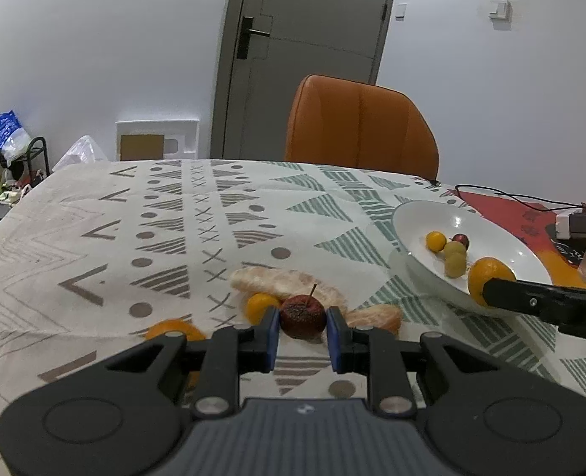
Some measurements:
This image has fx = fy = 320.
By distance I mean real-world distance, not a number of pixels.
Measured point to point, the spot at (501,152) and the spot at (145,48) are 163.0 centimetres apart.
Relative to the camera, the spot at (121,245) sits at a depth of 25.9 centimetres.
From the lens, the spot at (358,95) is about 78.0 centimetres away.
Relative to the camera, the spot at (145,48) sits at a depth of 122.8 centimetres.
For the spot at (396,125) versus the spot at (148,135), the deeper object is the spot at (148,135).
A string stretched from the spot at (148,135) to the spot at (121,245) would measure 140.8 centimetres.
Relative to the camera, the spot at (559,105) sits at a depth of 61.0 centimetres.
The spot at (501,152) has a depth from the camera of 87.4 centimetres.
